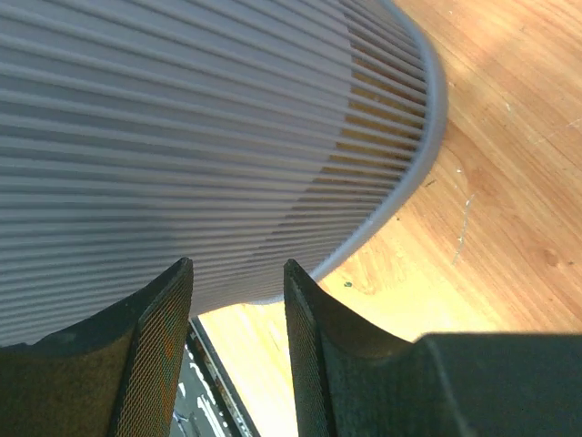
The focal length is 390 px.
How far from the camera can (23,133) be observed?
8.9 cm

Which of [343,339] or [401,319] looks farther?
[401,319]

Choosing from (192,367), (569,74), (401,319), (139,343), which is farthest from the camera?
(192,367)

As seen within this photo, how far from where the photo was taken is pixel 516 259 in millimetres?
224

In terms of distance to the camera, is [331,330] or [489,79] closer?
[331,330]

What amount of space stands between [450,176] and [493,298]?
7.3cm

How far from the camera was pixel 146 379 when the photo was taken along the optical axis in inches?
3.16

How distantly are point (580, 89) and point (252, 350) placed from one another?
28.1cm

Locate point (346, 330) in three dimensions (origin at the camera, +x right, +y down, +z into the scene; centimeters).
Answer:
(1.1, 2.3, 8.3)

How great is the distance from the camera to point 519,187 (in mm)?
220

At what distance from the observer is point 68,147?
0.324ft

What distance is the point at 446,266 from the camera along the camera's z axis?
244 mm

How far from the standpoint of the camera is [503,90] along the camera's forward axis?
0.221 m

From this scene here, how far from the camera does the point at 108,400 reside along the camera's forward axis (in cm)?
6.0

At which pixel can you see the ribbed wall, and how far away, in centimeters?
(143,137), 11.2 centimeters

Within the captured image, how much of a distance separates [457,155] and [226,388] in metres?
0.278

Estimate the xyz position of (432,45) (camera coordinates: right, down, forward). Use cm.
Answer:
(8.2, -10.2, 23.6)

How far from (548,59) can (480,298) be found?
0.428 ft
